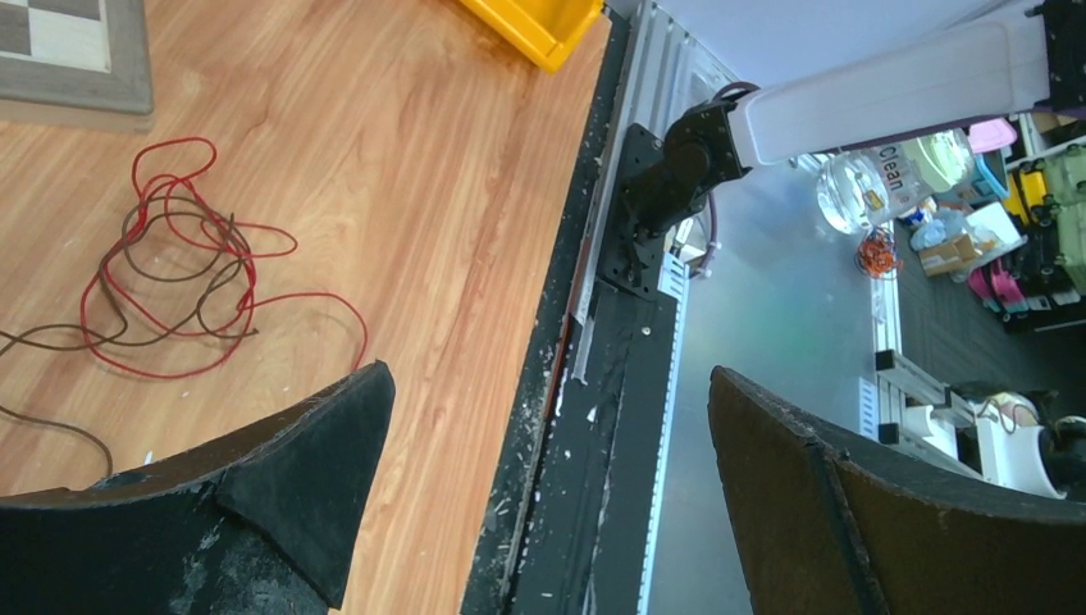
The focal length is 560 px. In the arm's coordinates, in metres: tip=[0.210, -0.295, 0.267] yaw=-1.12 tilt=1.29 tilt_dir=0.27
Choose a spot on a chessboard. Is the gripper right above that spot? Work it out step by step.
Chessboard: at (54, 32)
Going straight down, the gripper lands at: (338, 454)
Gap right in the picture ≈ -0.190 m
Gap up in the picture ≈ 0.215 m
Picture right, in the arm's axes = (cos(yaw), sin(yaw)) = (cos(-1.12), sin(-1.12)) = (0.436, -0.900)
Picture up, in the arm's axes = (-sin(yaw), cos(yaw)) = (0.900, 0.436)
Move = gap right × picture right + gap up × picture up = -0.190 × (0.436, -0.900) + 0.215 × (0.900, 0.436) = (0.111, 0.265) m
Target = tip + move = (0.210, -0.295) + (0.111, 0.265) = (0.321, -0.030) m
Distance to move = √(0.111² + 0.265²) = 0.287 m
Lined up (within 0.02 m)? 0.287 ≥ 0.02, so no
